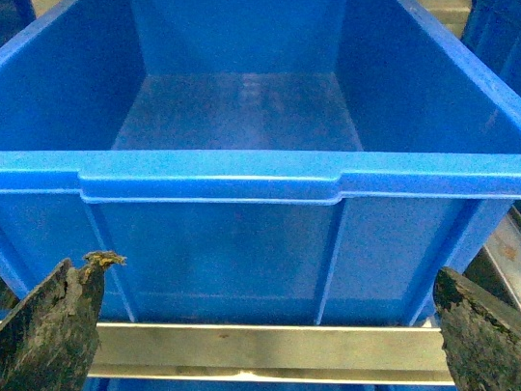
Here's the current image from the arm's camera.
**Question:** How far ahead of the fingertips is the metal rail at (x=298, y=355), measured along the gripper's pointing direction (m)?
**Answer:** 0.106 m

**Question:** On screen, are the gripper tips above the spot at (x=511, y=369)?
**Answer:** yes

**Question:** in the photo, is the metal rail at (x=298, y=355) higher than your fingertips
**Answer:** no

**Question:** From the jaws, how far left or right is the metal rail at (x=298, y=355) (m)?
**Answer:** 0.037 m to the right

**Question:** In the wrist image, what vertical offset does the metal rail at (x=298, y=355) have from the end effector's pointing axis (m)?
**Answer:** 0.177 m down

